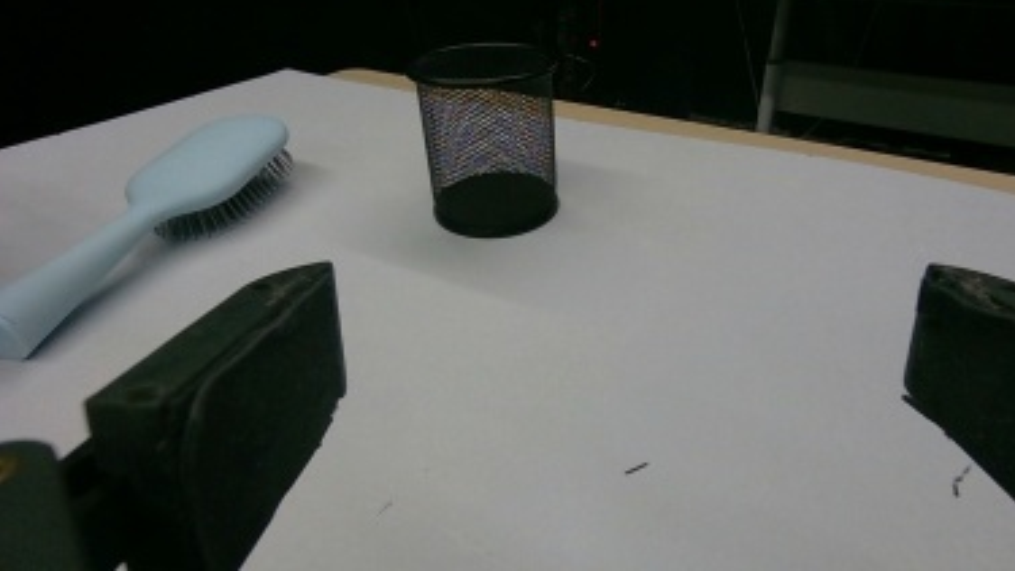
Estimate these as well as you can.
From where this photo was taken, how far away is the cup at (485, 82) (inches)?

12.2 in.

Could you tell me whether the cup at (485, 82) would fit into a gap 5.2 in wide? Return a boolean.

true

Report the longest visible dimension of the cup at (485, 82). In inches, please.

Estimated 4.8 in.

